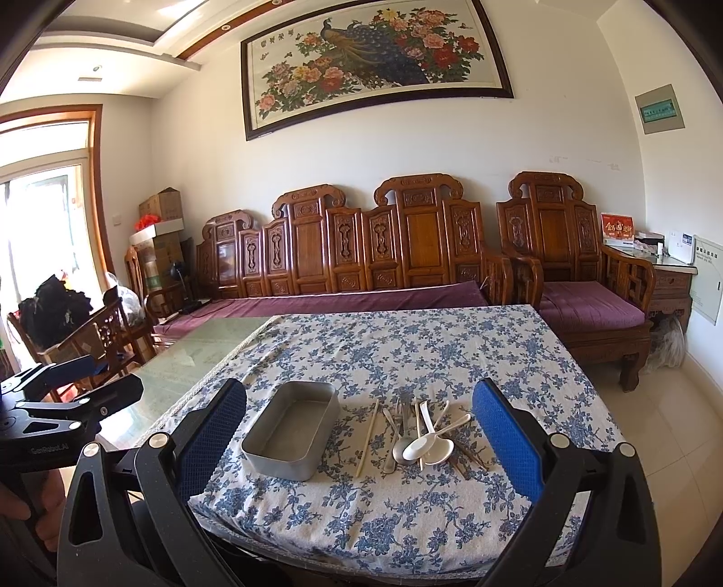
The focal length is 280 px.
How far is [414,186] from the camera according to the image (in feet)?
4.863

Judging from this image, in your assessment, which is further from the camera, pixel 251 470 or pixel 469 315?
pixel 469 315

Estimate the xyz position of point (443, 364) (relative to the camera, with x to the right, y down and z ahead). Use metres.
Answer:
(0.200, 0.141, 0.632)

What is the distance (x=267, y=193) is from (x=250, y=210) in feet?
0.630

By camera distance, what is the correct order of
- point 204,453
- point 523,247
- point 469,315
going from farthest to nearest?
point 523,247 → point 469,315 → point 204,453

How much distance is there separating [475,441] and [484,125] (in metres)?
1.655

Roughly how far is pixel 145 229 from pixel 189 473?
2356mm

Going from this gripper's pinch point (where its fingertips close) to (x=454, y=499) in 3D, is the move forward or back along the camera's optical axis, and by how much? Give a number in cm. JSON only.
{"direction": "forward", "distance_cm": 17.4}

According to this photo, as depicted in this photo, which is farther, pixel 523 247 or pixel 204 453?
pixel 523 247

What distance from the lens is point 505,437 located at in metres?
0.081

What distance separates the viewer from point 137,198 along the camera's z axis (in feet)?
5.922

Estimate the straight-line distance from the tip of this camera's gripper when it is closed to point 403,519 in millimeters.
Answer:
303

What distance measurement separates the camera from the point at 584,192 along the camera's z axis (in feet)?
3.969

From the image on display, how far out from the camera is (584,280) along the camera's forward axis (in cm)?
125.4

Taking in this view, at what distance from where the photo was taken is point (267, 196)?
1769 millimetres

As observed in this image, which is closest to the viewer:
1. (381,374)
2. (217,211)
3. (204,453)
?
(204,453)

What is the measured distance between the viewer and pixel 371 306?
1367 mm

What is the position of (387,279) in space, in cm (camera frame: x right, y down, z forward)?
(16.3, -14.6, 161.6)

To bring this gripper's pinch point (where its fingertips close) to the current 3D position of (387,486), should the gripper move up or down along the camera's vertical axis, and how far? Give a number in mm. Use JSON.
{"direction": "down", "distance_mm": 232}

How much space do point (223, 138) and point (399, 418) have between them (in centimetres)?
222.5

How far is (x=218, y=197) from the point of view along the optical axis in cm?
185.9

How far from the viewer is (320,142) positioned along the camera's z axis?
155.9 centimetres

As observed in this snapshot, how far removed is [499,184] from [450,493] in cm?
160.5

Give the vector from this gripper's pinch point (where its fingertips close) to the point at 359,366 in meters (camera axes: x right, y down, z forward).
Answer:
(-0.001, 0.116, 0.549)

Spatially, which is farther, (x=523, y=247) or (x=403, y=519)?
(x=523, y=247)

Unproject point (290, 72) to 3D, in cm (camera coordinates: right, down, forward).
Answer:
(-47.9, -161.0, 138.2)

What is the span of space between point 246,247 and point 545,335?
1864mm
